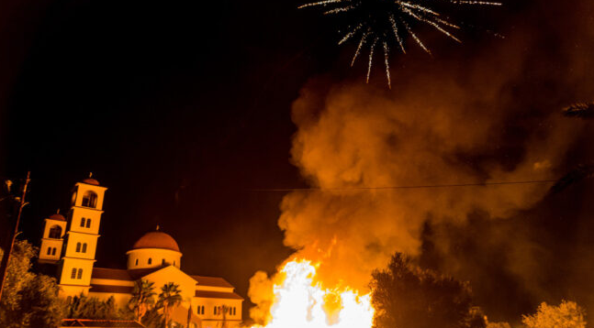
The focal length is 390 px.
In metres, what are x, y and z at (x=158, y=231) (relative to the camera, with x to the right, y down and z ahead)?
(-25.89, 12.62, 72.85)

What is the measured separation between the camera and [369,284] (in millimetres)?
33345

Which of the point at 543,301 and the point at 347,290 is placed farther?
the point at 543,301

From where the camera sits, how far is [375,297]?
32156 mm

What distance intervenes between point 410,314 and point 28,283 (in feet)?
109

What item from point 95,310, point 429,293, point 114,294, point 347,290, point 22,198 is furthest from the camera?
point 114,294

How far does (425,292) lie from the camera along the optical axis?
30516mm

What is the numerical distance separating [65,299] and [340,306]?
37148 mm

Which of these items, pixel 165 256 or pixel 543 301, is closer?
pixel 543 301

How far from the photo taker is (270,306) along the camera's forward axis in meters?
45.6

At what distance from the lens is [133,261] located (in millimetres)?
68880

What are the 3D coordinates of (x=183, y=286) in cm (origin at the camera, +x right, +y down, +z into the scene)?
(-1922, 2072, 6583)

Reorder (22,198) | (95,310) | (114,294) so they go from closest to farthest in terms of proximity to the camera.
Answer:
1. (22,198)
2. (95,310)
3. (114,294)

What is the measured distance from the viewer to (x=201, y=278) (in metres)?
76.2

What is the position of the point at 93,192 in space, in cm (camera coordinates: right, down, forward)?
(-3029, 431, 5797)

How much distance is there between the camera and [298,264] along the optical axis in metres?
42.7

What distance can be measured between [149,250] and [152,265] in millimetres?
2695

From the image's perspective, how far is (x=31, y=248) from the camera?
36004 millimetres

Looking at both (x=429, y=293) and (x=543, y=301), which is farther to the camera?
(x=543, y=301)

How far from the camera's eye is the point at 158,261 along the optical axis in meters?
68.5

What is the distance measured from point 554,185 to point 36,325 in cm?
4071

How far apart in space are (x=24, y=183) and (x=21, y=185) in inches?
5.8

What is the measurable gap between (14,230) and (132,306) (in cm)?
4314
